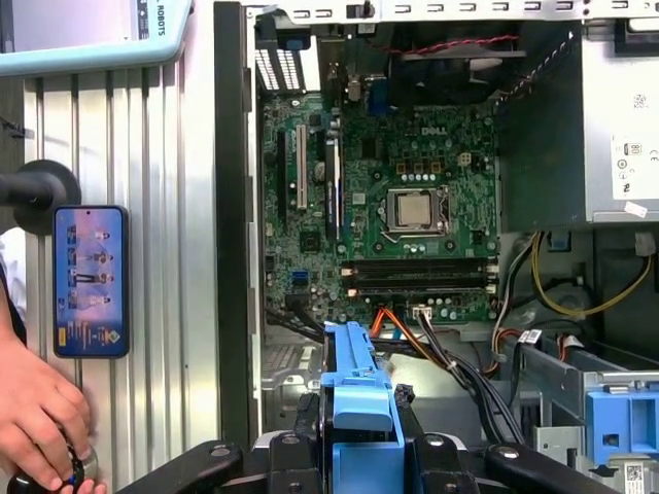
the handheld screen @ (91, 281) end-to-end length (cm): 16
the handheld screen @ (91, 281) width estimate (cm): 8
depth reading for the handheld screen @ (91, 281) (cm): 44
the grey box @ (618, 114) range from camera (cm): 28
